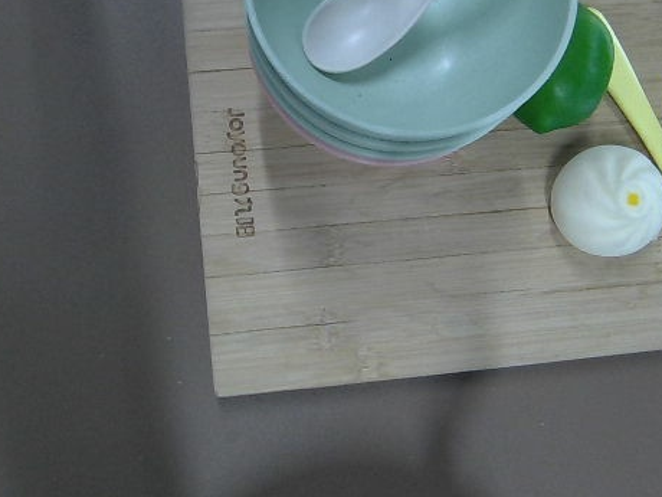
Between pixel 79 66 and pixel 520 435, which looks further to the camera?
pixel 520 435

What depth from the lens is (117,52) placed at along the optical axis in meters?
0.361

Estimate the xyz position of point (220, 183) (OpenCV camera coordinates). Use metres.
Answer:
(-0.060, -0.035, 0.357)

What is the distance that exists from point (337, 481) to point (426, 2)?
25.3 cm

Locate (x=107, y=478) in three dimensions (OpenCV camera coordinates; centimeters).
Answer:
(-12.0, 12.4, 36.1)

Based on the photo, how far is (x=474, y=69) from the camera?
0.303 metres

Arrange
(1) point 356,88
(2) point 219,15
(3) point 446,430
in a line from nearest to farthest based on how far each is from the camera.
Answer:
(1) point 356,88, (2) point 219,15, (3) point 446,430

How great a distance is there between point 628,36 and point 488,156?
0.108 m

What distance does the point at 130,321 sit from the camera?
1.187ft

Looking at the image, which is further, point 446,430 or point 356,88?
point 446,430

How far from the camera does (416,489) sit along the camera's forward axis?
0.378m

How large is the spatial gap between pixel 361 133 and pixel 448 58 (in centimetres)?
8.0

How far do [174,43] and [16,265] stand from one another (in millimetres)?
150

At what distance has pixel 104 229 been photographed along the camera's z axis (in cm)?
36.0

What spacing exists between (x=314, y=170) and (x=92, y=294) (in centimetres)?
13.8

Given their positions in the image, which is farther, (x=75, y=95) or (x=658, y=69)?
(x=658, y=69)

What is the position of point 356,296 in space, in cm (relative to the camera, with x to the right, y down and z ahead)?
(1.4, 2.6, 36.5)

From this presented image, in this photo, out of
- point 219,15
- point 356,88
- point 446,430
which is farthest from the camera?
point 446,430

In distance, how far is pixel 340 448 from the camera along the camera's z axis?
37.3cm

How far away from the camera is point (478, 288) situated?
0.373 meters

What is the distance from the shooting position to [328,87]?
0.301 metres

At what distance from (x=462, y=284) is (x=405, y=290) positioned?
0.106 feet

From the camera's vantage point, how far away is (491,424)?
38.2 centimetres
